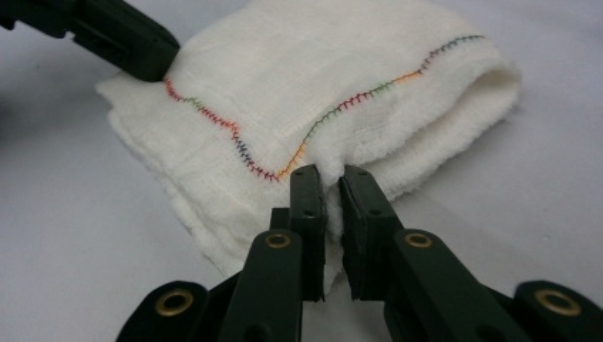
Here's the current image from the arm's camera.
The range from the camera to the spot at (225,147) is 11.1 centimetres.
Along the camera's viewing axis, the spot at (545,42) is 14.2 centimetres out.
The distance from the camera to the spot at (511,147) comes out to 11.9 centimetres.
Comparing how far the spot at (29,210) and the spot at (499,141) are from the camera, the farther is the spot at (29,210).
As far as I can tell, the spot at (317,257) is 7.2 centimetres from the camera.
